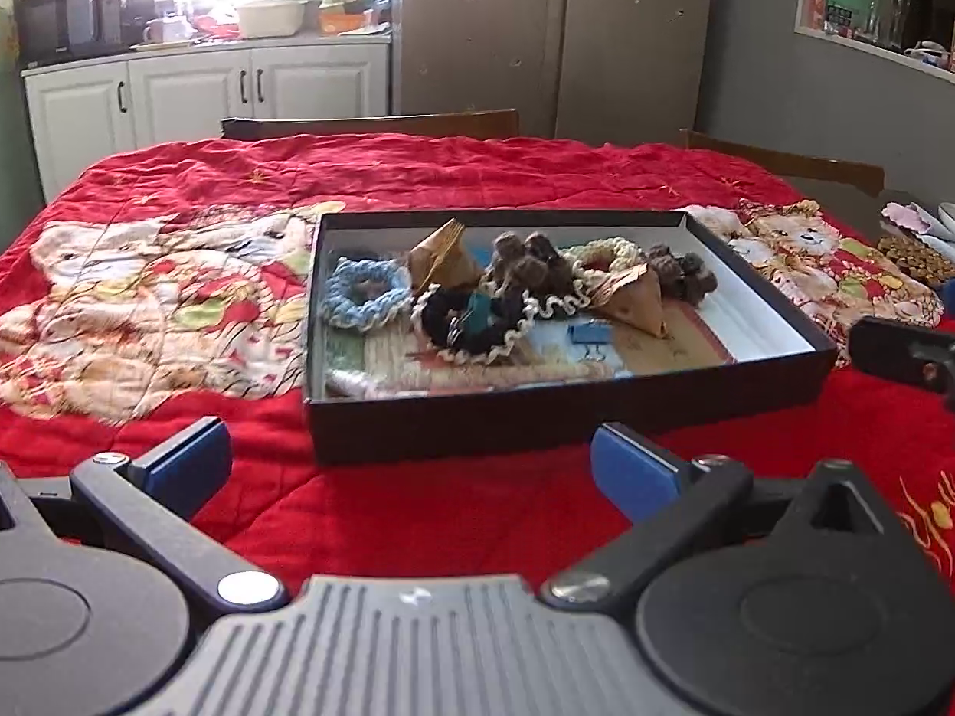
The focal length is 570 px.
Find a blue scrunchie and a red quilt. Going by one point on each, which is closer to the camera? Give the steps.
Blue scrunchie: pixel (340, 308), depth ≈ 34.6 cm
Red quilt: pixel (528, 513), depth ≈ 24.4 cm
Depths: 24.4 < 34.6
Answer: red quilt
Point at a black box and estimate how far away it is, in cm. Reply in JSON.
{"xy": [783, 357], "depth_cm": 27.5}
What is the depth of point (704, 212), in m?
0.55
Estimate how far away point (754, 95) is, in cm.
133.7
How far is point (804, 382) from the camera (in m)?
0.29
